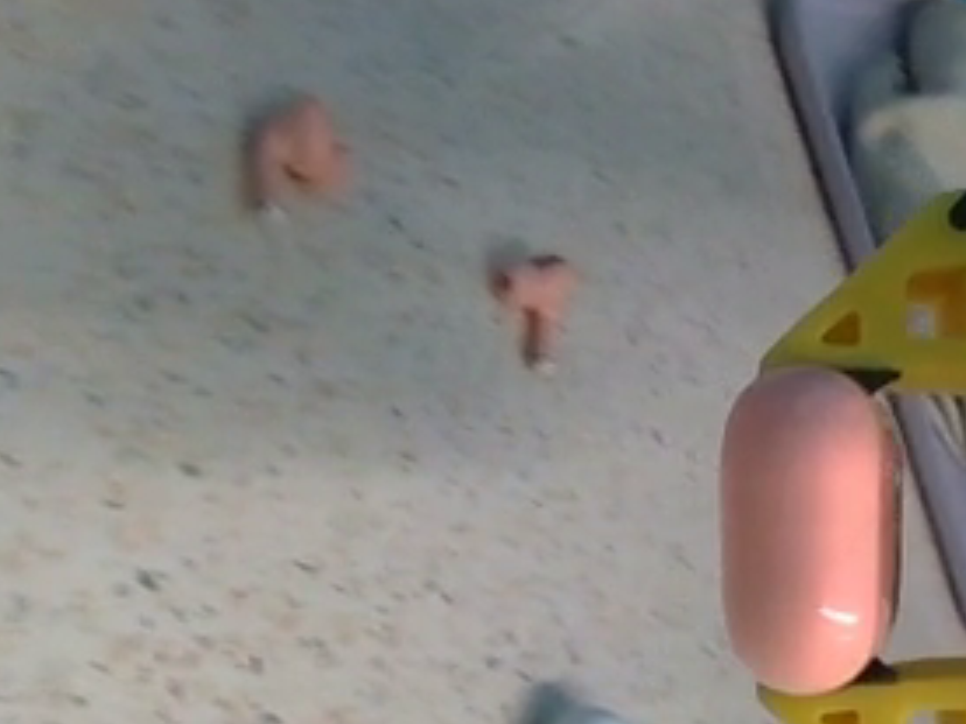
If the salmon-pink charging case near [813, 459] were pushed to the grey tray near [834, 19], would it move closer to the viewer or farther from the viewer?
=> Farther.
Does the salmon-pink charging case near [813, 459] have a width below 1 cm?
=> No.
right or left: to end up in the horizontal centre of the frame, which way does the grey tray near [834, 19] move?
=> Left.
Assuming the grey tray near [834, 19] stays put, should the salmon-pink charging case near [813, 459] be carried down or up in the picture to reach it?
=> Up.
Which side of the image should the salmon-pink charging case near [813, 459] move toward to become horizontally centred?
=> Left.
